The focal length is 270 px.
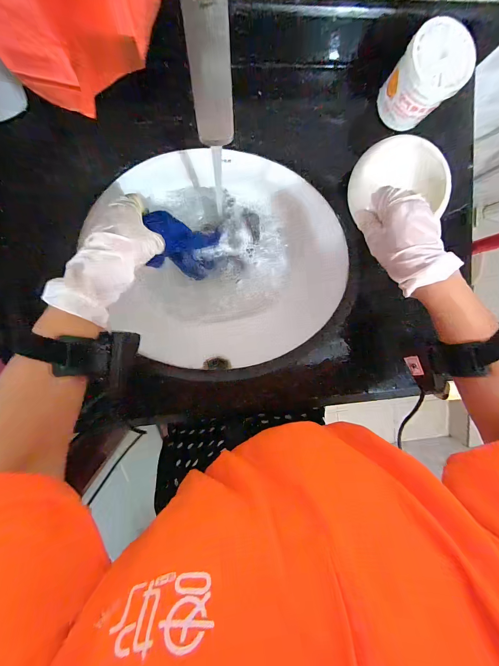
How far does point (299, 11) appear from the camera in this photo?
1.023 feet

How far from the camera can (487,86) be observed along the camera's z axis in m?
0.481

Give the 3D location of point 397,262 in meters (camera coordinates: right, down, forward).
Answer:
(0.166, -0.078, 0.300)

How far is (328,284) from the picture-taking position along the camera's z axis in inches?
19.00

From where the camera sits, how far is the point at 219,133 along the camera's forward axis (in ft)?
0.820

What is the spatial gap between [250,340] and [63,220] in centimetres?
35.8

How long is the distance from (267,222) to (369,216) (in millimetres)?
192

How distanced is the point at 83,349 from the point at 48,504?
132mm

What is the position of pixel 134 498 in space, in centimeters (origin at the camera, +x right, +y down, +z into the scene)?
(-21.6, 31.1, 50.3)

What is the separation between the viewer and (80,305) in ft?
0.800

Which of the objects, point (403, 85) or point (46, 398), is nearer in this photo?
point (46, 398)

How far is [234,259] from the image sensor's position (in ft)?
1.586

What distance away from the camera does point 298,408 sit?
436mm

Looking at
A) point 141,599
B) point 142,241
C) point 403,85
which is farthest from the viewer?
point 403,85

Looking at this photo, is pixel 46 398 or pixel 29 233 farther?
pixel 29 233

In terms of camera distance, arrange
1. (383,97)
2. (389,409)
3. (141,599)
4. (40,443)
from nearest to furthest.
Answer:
(141,599) < (40,443) < (383,97) < (389,409)

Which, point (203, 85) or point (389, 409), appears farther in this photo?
point (389, 409)

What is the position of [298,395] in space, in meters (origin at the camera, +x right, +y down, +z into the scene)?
(0.081, 0.102, 0.438)

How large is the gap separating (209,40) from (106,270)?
8.68 inches

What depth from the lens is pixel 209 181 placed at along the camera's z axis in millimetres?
453

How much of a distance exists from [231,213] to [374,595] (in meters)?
0.518

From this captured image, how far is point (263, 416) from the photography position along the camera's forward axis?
1.446 ft

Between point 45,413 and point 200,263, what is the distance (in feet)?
1.081
